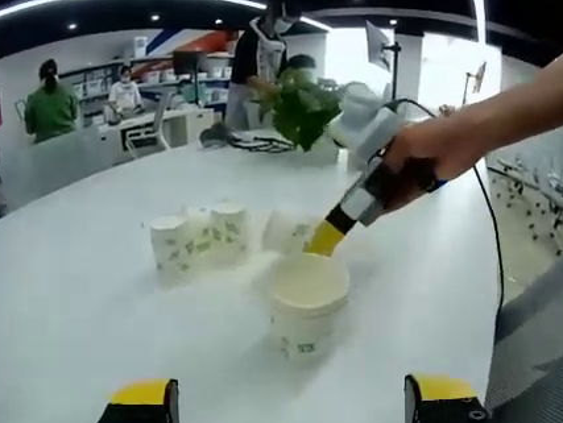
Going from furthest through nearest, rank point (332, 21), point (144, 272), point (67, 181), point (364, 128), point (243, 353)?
point (332, 21) > point (67, 181) > point (144, 272) > point (364, 128) > point (243, 353)

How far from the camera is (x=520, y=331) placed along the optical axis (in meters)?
0.272

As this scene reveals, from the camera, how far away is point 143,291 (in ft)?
1.116

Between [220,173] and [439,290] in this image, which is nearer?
[439,290]

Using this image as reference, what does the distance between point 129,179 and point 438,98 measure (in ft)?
17.964

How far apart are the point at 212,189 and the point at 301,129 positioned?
33.1 centimetres

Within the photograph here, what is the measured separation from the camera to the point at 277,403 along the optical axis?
0.208 m

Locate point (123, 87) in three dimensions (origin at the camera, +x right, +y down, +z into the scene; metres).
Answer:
(-2.219, -1.846, 3.246)

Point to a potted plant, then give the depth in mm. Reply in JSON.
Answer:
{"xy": [301, 108], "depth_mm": 775}

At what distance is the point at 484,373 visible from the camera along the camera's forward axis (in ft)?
0.701

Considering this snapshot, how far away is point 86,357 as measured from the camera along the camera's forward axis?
0.757 ft

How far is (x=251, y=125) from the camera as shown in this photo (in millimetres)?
1619

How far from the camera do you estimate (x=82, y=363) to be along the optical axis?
0.732 ft

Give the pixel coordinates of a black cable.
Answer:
[496,229]

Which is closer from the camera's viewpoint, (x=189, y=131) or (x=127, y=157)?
(x=127, y=157)

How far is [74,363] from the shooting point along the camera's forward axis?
0.220 meters

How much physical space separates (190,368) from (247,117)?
5.087 feet

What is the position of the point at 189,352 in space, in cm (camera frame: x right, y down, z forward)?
(-10.0, 14.6, 25.8)

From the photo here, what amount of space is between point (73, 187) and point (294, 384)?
0.947m
